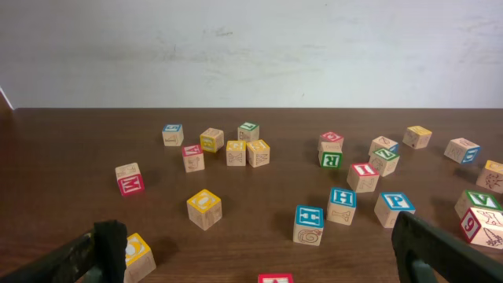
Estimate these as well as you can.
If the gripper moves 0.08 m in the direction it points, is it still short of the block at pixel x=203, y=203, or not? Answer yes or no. Yes
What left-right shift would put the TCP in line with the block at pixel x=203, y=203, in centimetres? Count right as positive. -5.7
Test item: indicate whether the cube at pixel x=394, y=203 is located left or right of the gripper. right
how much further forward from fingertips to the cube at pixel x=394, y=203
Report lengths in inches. 6.7
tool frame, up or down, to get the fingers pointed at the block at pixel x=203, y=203 down
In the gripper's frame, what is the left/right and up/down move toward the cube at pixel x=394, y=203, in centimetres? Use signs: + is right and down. (17.2, 12.8)
